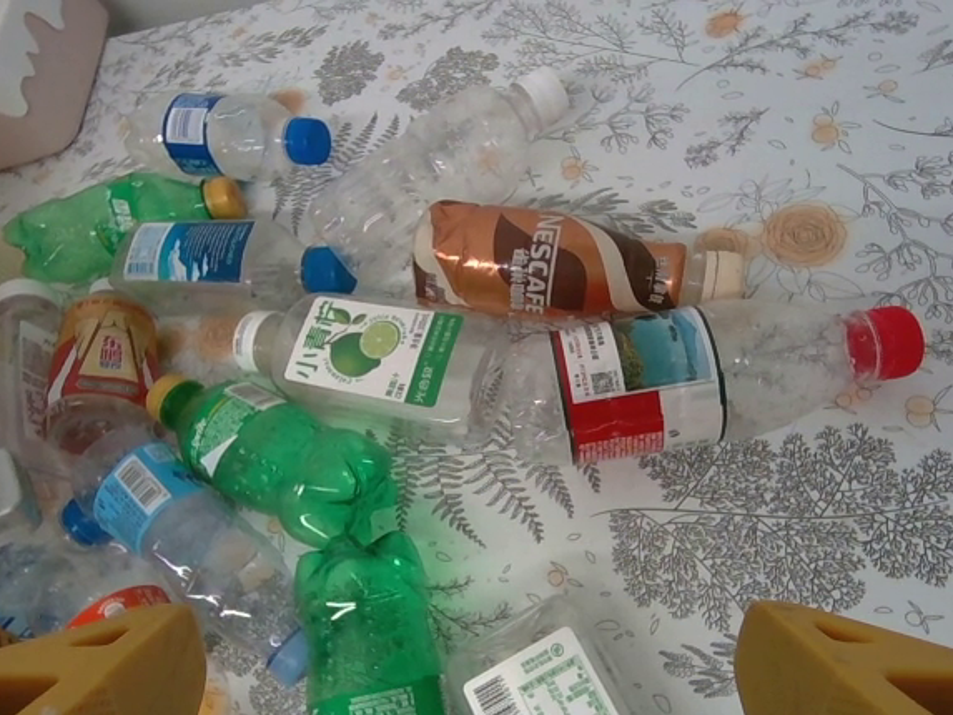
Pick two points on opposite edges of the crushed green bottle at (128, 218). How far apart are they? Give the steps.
Actual span: about 15.5 cm
Endpoints: (26, 257), (230, 181)
Span in the image = sqrt((230 - 26)^2 + (257 - 181)^2) = 218 px
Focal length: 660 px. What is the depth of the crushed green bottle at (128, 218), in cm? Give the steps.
Distance from the camera = focal length * actual span / span in the image = 660 * 15.5 / 218 = 46.9 cm
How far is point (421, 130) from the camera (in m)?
0.370
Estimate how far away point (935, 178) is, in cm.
32.8
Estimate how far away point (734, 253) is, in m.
0.319
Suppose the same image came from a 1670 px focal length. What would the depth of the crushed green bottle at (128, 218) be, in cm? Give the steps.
Distance from the camera = focal length * actual span / span in the image = 1670 * 15.5 / 218 = 118.7 cm
